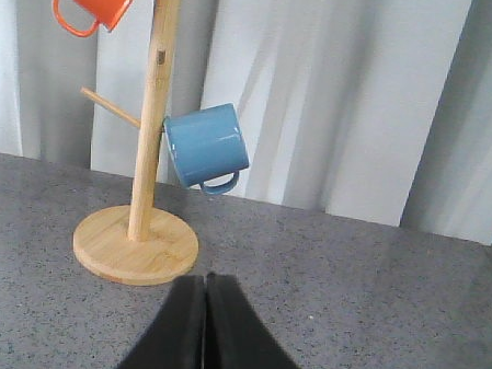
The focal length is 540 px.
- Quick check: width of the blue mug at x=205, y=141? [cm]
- 6.9 cm
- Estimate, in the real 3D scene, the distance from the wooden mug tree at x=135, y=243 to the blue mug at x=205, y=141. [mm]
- 141 mm
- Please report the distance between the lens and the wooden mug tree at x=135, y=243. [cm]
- 55.6 cm
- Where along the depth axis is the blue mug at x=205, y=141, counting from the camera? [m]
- 0.490 m
